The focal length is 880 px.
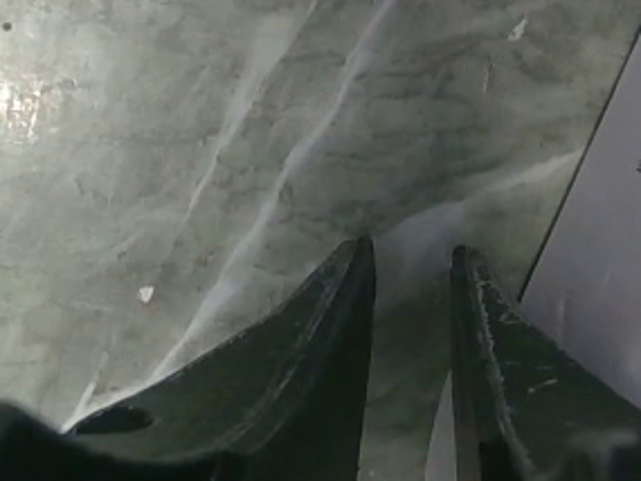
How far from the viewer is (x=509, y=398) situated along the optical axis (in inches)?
3.28

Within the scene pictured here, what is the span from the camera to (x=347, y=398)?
0.360ft

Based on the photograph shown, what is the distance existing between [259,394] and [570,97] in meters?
0.086

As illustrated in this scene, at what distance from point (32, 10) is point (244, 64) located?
0.031m

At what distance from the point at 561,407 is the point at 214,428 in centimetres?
3.1

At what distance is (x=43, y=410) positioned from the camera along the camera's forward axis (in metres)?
0.158

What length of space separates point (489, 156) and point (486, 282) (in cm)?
3.5

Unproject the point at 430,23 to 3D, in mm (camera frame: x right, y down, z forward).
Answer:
(18, -35, 138)

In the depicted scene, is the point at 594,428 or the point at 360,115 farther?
the point at 360,115

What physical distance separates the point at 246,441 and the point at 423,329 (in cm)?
9.3

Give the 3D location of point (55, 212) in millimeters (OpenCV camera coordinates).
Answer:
(-41, -5, 144)

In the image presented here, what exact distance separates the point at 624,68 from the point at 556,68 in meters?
0.013

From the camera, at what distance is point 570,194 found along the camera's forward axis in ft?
0.494

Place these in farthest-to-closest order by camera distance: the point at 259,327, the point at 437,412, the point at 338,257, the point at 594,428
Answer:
1. the point at 437,412
2. the point at 338,257
3. the point at 259,327
4. the point at 594,428

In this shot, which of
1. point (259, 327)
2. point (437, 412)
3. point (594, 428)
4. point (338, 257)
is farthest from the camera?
point (437, 412)

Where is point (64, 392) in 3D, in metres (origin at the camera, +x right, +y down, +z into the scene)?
(-0.042, 0.025, 0.157)

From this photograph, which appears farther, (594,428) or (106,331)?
(106,331)

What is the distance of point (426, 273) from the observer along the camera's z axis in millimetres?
157

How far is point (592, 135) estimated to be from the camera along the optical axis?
0.494 feet

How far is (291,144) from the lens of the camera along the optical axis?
14.4cm

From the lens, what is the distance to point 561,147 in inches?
5.93

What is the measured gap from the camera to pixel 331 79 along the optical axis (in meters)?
0.140

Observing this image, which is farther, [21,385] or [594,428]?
[21,385]
